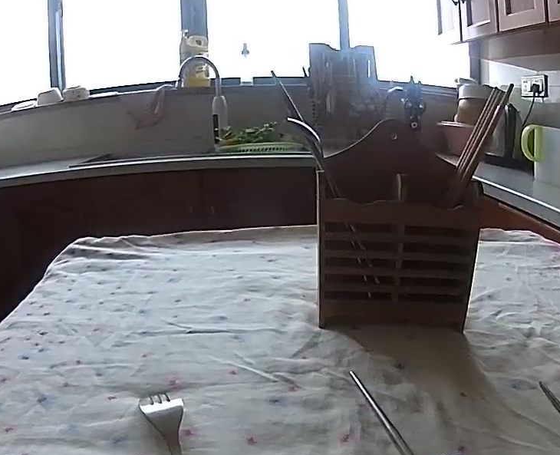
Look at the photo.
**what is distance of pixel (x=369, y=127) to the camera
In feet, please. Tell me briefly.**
The estimated depth of pixel (x=369, y=127) from the camera is 5.9 feet.

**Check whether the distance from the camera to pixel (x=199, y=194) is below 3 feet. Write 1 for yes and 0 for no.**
0

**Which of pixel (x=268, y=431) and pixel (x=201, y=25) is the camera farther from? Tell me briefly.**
In this photo, of pixel (x=268, y=431) and pixel (x=201, y=25), the more distant one is pixel (x=201, y=25).

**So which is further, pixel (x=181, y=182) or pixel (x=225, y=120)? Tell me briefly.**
As for pixel (x=181, y=182) and pixel (x=225, y=120), the farther away is pixel (x=225, y=120).

